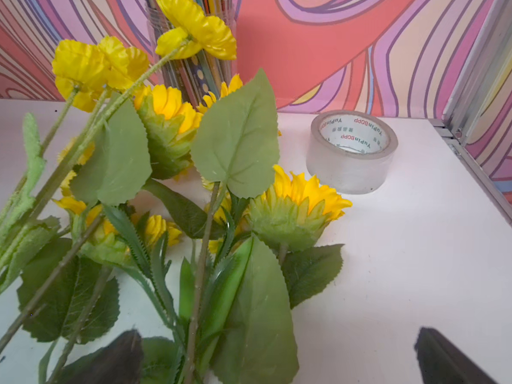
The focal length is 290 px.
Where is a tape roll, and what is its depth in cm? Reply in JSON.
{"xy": [351, 156], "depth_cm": 29.7}
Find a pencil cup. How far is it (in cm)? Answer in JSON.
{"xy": [224, 8], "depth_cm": 26.8}
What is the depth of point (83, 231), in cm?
19.0
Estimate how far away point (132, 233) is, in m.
0.191
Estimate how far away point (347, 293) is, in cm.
23.5
